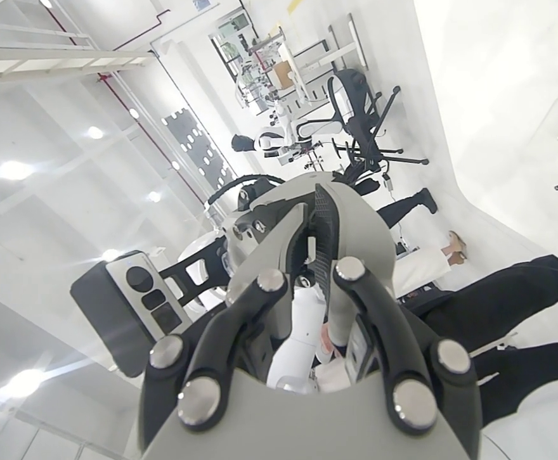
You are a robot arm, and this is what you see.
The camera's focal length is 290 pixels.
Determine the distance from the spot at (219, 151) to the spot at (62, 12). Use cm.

371.0 cm

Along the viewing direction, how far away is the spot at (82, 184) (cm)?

491.1 cm

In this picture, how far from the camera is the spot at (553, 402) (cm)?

37.5 cm

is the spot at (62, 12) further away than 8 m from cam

no

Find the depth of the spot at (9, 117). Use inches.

176.5 in

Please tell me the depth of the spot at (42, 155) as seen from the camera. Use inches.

182.1 in

